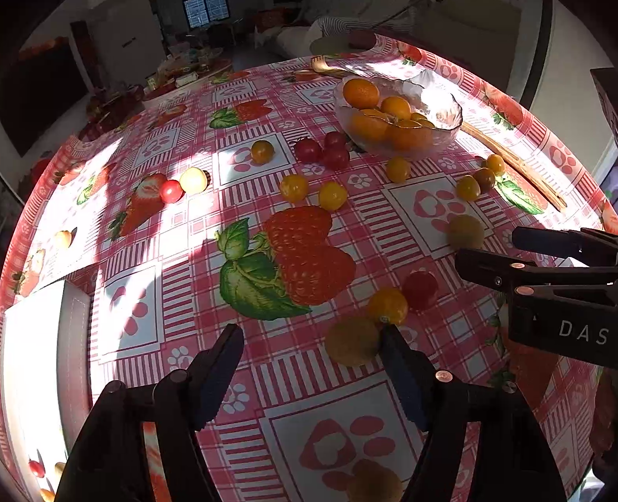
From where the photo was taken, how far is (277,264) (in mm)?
151

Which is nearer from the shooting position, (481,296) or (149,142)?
(481,296)

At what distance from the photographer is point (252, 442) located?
9.5 cm

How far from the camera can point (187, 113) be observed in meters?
0.319

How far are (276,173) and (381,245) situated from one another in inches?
4.26

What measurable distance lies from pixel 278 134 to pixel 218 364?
0.228m

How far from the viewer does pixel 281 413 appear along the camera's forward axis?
0.103 meters

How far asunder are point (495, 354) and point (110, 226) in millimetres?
349

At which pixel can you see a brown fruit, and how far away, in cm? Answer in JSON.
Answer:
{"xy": [351, 341], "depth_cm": 10.3}

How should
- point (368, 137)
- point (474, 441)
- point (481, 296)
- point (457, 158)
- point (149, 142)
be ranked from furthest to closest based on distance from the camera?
point (149, 142)
point (457, 158)
point (368, 137)
point (481, 296)
point (474, 441)

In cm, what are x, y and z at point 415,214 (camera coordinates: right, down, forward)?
(7.8, -2.7, 16.4)

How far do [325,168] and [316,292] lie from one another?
111 millimetres

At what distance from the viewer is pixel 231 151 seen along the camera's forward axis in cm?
22.7

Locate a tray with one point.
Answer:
(33,369)

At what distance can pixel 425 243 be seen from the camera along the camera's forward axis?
151 mm

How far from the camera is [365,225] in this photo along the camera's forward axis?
0.162 meters

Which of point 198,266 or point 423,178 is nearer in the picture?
point 198,266

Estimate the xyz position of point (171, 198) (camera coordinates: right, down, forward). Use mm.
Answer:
(-122, -48, 187)

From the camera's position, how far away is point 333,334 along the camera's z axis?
0.355 feet
